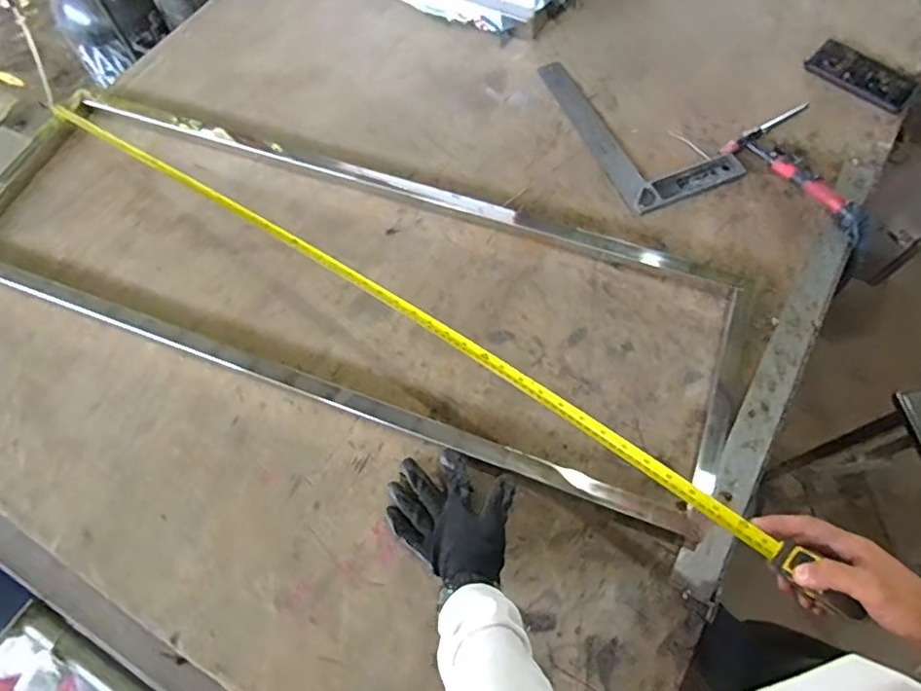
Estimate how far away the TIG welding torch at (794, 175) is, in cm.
89.4
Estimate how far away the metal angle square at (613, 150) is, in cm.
95.4
